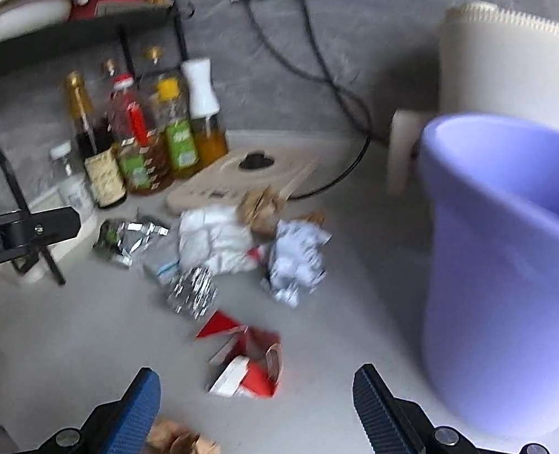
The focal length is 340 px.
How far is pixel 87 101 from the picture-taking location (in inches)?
18.54

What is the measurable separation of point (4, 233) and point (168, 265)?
24.0 cm

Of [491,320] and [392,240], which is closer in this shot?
[491,320]

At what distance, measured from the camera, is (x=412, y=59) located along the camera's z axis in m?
0.437

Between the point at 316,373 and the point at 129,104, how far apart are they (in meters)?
0.486

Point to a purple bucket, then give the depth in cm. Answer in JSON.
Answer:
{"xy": [544, 277], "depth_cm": 9.5}

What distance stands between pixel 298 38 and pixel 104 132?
0.351m

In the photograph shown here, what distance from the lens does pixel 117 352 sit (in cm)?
27.3

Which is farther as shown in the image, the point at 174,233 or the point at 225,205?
the point at 225,205

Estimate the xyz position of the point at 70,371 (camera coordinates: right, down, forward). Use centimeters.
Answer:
(-19.6, 12.9, 25.4)

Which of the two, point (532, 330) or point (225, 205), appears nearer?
point (532, 330)

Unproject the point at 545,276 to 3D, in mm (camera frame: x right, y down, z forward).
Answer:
(96, 13, 94)

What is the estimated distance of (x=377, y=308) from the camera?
29.0cm

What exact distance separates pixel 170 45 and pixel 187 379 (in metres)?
0.608

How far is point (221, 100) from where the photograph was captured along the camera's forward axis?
0.620m

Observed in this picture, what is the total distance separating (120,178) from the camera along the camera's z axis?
55.0 centimetres

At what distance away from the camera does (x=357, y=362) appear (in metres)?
0.244

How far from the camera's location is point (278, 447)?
0.190m

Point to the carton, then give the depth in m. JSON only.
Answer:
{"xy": [247, 361], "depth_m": 0.238}
